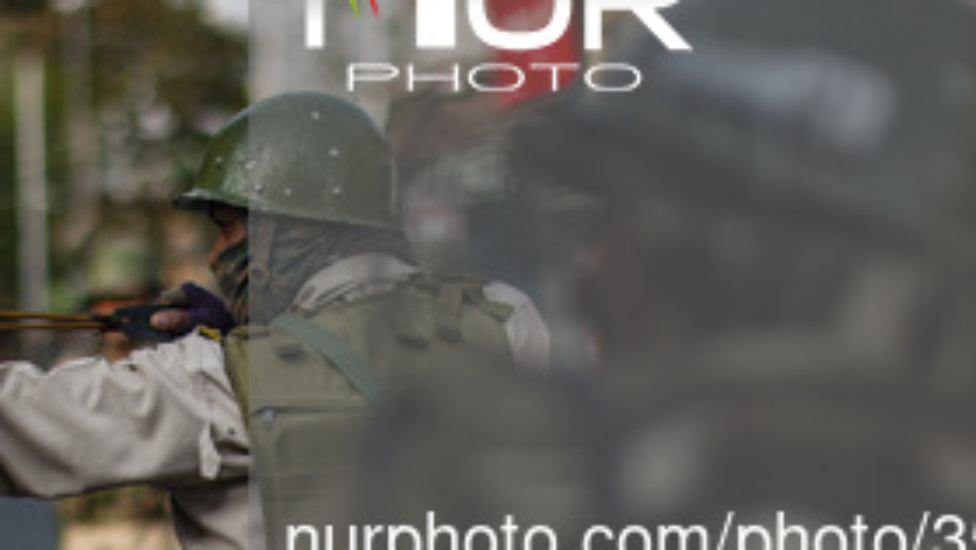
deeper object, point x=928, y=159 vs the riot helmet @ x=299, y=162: The riot helmet @ x=299, y=162
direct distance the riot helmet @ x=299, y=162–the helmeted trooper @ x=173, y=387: 0.36 metres
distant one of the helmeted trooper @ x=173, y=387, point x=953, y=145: The helmeted trooper @ x=173, y=387
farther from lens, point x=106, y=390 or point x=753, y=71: Point x=106, y=390
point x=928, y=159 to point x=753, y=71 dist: 0.16 metres
